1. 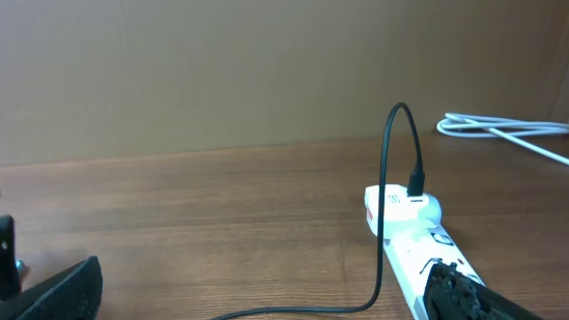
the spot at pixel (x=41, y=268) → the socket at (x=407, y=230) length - 16in
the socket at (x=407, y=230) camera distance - 13in
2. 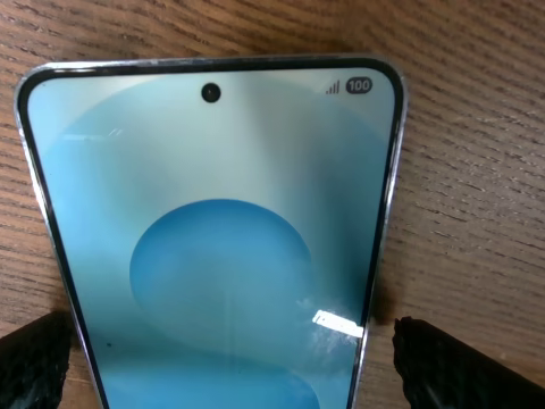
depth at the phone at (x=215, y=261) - 3in
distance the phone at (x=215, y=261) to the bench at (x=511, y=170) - 3in
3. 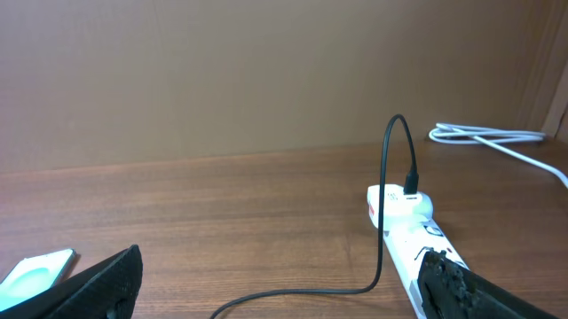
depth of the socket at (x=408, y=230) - 13in
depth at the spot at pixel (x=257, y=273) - 13in
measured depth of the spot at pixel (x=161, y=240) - 16in
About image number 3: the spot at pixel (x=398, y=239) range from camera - 13in
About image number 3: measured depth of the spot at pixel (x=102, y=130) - 24in
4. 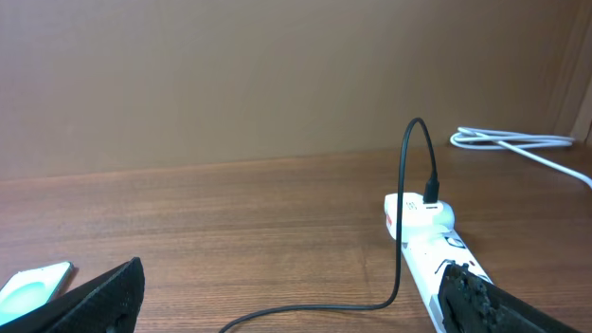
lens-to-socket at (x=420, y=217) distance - 13in
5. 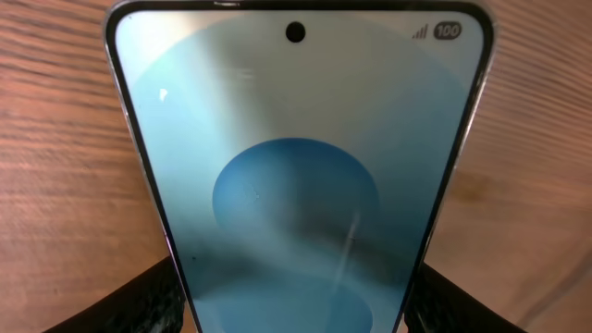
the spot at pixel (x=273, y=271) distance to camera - 3in
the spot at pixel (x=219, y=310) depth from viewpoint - 4in
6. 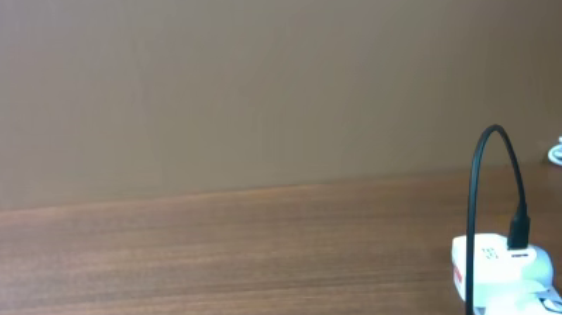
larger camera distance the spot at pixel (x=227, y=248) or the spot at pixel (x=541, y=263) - The spot at pixel (x=227, y=248)
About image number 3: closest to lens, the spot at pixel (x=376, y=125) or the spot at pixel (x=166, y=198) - The spot at pixel (x=166, y=198)
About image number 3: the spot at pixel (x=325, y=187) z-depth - 19in
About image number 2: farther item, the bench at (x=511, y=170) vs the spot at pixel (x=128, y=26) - The bench at (x=511, y=170)
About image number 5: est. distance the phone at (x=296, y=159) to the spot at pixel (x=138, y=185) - 2in
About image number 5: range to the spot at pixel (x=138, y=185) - 4in
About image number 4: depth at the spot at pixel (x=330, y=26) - 21in
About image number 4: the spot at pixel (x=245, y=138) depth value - 24in
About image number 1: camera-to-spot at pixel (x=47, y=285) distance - 3in
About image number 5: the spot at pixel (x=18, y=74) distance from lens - 3in
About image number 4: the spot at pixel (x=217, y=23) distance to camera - 21in
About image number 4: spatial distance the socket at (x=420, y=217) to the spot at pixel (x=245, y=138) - 15in
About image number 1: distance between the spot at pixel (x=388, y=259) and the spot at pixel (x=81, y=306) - 13in
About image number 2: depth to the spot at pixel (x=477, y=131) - 3in
